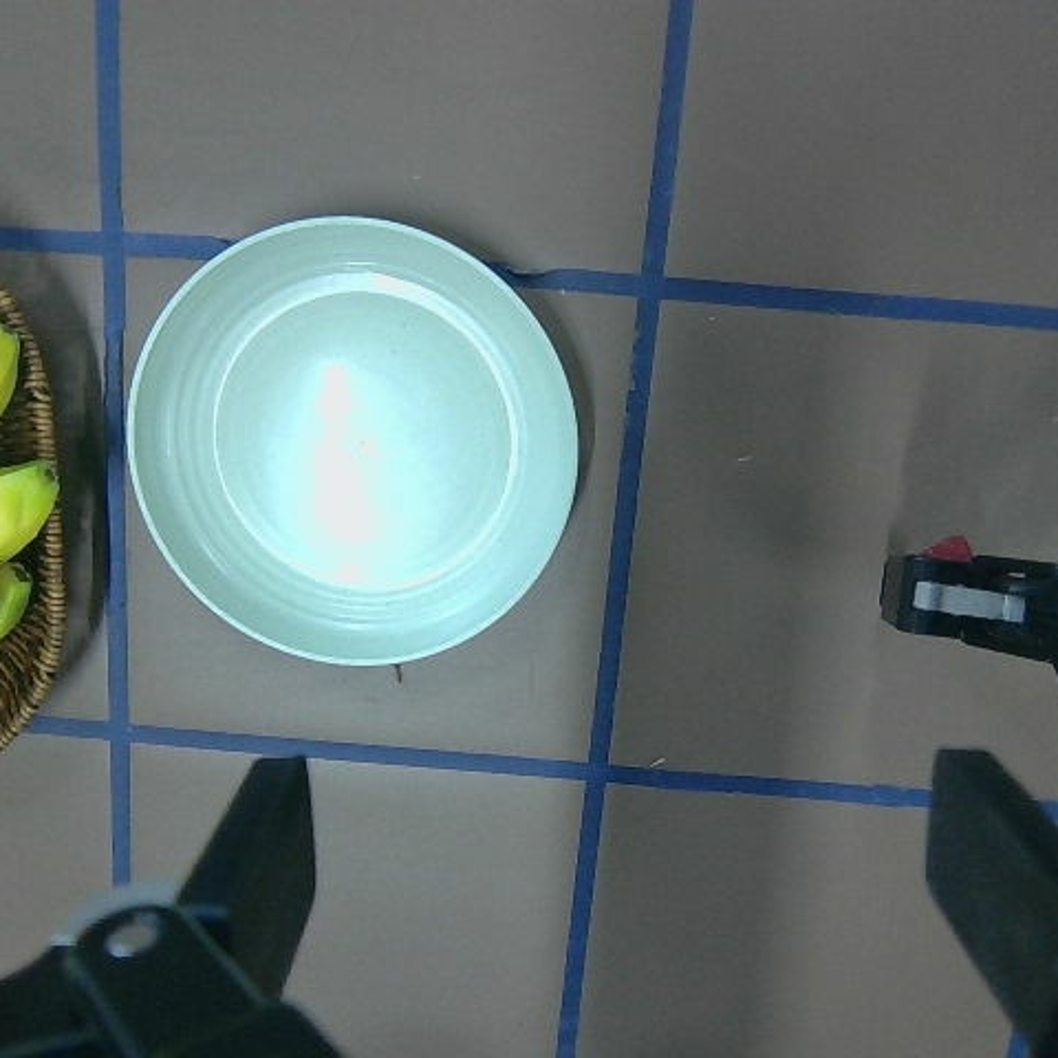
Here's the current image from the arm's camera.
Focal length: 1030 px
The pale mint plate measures 195 mm across.
